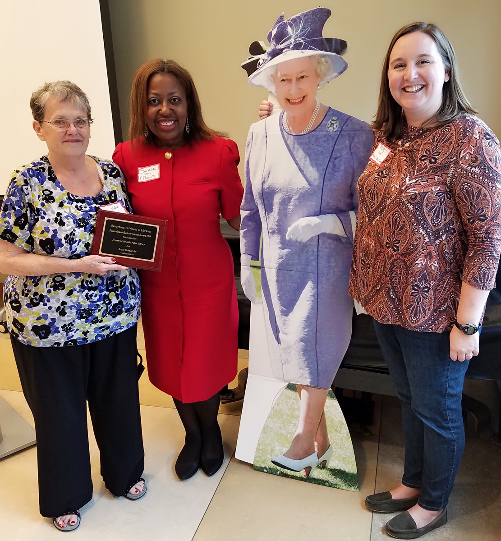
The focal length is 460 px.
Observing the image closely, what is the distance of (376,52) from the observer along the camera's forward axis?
2660mm

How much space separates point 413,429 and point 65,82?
1.61m

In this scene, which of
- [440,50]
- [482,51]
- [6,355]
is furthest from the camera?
[6,355]

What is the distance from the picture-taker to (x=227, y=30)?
2885 millimetres

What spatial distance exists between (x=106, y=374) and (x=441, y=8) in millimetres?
2537

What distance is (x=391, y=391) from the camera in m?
1.83

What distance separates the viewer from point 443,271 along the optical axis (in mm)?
1269

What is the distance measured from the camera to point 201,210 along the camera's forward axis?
1.62 meters

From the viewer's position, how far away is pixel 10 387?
8.73 feet

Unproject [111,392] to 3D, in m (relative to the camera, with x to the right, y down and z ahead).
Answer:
(-0.51, 0.44, 1.69)

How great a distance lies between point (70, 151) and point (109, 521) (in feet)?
4.36

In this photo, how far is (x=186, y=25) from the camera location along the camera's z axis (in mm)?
2945

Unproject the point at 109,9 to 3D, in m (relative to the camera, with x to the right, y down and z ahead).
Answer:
(-0.90, -1.66, 2.96)

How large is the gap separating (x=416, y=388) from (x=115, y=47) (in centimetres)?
284

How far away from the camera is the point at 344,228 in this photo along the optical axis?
5.27 feet

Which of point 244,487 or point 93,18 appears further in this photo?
point 93,18

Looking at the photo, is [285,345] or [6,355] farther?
[6,355]

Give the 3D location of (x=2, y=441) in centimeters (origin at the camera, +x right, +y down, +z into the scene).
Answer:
(-115, 80, 216)

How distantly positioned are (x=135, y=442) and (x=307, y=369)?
0.72m

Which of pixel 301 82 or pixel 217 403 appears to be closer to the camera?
pixel 301 82

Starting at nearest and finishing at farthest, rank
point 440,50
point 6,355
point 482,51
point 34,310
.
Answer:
point 440,50
point 34,310
point 482,51
point 6,355

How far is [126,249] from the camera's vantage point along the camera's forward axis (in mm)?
1489

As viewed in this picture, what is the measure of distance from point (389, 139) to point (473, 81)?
1.62 meters
